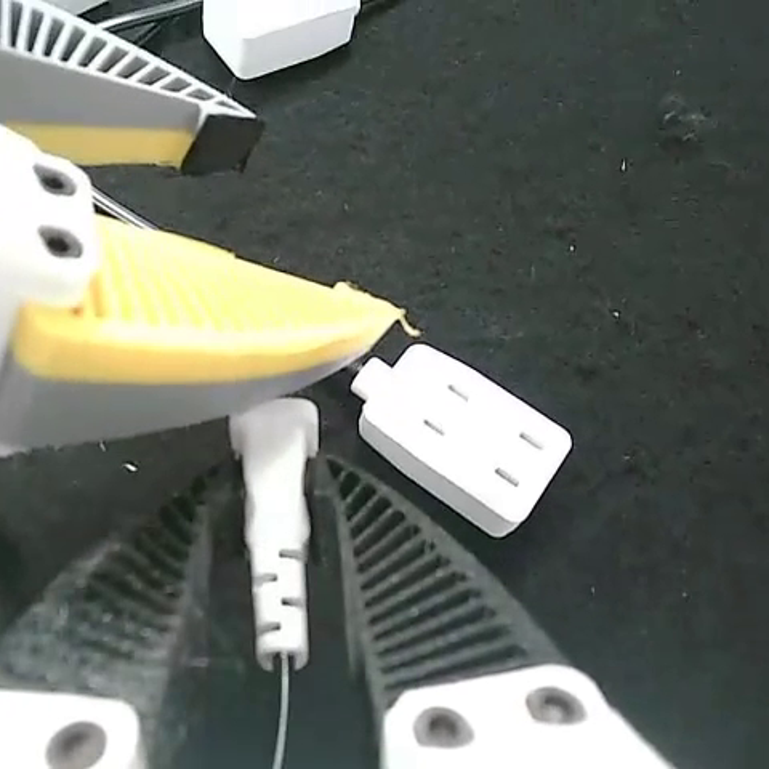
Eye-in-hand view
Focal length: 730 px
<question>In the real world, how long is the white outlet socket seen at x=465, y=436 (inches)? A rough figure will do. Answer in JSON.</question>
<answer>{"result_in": 2}</answer>
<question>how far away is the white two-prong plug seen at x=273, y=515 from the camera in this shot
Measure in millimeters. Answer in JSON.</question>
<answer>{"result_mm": 115}</answer>
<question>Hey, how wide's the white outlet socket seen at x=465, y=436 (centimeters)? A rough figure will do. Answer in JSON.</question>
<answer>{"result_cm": 3}</answer>
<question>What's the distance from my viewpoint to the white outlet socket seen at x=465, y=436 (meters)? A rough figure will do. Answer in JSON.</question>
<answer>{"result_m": 0.18}</answer>
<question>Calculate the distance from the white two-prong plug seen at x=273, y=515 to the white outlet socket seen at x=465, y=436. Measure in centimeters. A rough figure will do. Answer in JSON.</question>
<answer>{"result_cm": 8}</answer>
